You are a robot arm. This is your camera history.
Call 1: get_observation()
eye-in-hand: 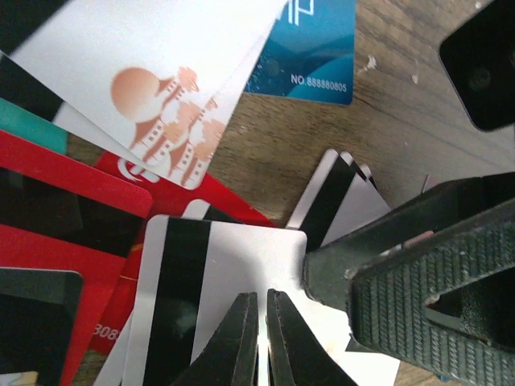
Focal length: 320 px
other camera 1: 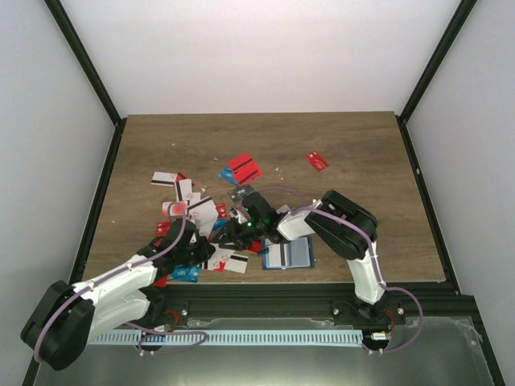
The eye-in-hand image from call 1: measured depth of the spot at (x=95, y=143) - 7.2 cm
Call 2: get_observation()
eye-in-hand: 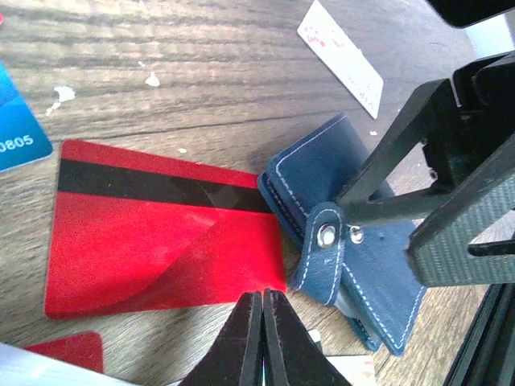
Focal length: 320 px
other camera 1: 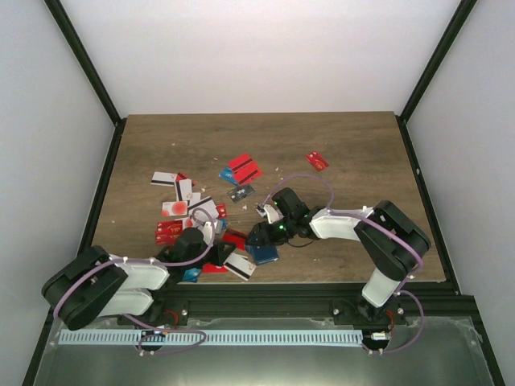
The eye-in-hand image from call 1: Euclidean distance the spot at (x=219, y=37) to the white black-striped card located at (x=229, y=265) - 6.5 cm
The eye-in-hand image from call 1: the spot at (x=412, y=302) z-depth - 6.7 cm
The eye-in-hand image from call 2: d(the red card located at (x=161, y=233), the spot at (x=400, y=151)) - 10.9 cm
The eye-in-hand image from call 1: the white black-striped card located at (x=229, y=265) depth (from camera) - 9.5 cm
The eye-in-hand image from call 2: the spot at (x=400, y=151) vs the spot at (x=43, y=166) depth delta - 5.0 cm
